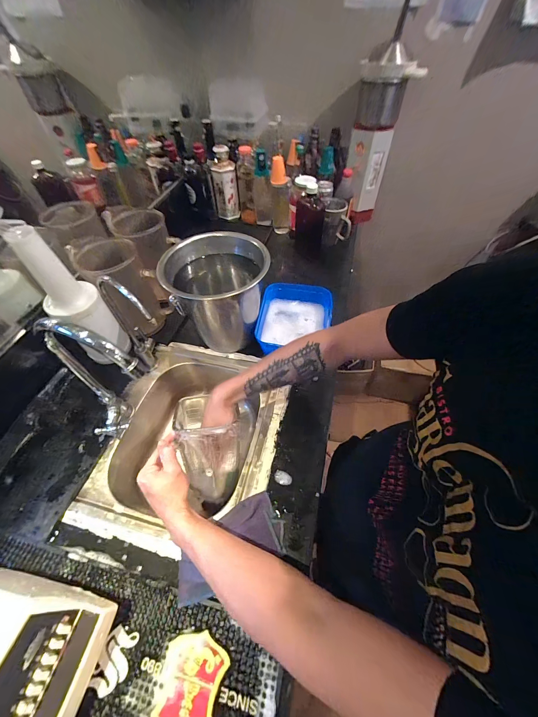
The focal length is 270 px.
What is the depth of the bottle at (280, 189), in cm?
91.8
